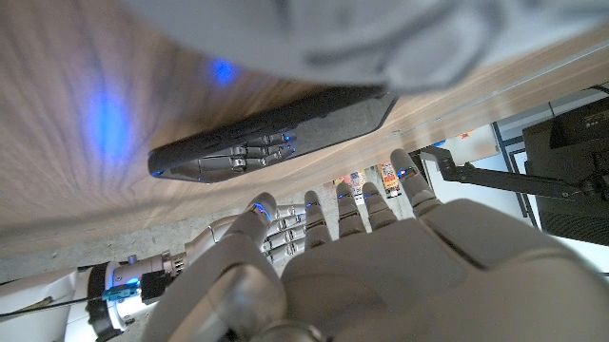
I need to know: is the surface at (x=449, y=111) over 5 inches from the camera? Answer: yes
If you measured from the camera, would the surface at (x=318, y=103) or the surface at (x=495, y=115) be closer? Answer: the surface at (x=318, y=103)
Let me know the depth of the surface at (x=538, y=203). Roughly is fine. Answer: 30 inches
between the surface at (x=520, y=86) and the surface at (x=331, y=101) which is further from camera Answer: the surface at (x=520, y=86)
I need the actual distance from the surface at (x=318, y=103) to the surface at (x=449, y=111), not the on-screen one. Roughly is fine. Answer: 8 inches
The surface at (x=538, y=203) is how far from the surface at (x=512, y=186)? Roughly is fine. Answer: 12 inches
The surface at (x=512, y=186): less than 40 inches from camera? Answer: yes
